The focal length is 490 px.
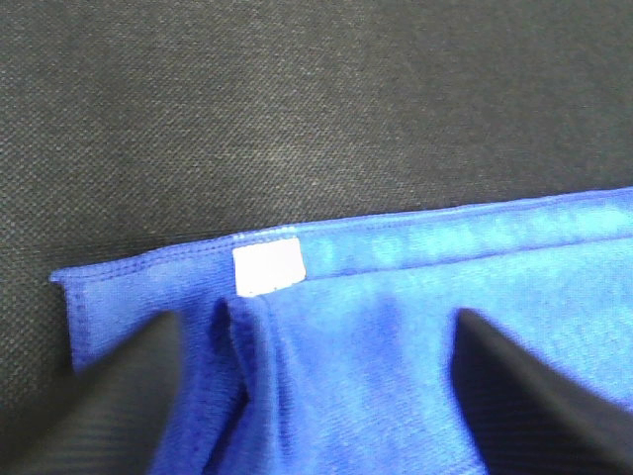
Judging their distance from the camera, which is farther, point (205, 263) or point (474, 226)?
point (474, 226)

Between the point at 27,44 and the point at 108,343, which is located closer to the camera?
the point at 108,343

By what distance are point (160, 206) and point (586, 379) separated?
0.617 ft

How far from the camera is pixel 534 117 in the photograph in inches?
10.55

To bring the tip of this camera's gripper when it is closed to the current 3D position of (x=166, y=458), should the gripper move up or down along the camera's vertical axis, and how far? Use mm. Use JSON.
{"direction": "down", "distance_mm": 37}

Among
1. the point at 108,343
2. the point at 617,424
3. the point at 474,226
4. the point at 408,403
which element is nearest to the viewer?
the point at 617,424

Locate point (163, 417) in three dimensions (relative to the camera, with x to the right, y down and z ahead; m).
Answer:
(-0.032, 0.043, 0.106)

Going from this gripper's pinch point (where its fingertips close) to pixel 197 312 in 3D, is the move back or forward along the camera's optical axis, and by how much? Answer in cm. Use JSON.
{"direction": "forward", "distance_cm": 3.3}

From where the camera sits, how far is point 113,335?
14.6 cm

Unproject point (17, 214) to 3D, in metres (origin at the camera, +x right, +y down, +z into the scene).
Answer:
(-0.101, -0.001, 0.168)

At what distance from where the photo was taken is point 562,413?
7.5 cm

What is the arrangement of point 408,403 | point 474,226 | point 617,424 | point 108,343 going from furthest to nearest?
point 474,226, point 408,403, point 108,343, point 617,424

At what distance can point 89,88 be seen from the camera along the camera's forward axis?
0.639 feet

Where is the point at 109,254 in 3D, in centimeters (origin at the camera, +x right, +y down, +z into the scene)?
(-7.2, 1.4, 17.2)

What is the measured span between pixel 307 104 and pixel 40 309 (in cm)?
13.5

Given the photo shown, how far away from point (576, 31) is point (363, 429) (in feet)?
0.920

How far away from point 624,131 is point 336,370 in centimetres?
23.1

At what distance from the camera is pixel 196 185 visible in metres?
0.192

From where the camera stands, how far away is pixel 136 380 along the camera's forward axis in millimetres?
92

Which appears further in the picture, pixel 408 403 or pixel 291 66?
pixel 291 66

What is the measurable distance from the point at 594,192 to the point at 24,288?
259 mm

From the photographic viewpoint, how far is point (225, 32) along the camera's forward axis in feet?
0.740

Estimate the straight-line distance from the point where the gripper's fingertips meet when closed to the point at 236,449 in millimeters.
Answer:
47

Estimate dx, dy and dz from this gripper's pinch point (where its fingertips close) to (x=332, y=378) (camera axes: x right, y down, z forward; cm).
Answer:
(0.6, 2.5, 5.0)

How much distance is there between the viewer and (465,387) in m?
0.109

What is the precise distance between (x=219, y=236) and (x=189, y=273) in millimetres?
30

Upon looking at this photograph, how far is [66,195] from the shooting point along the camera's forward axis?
175 millimetres
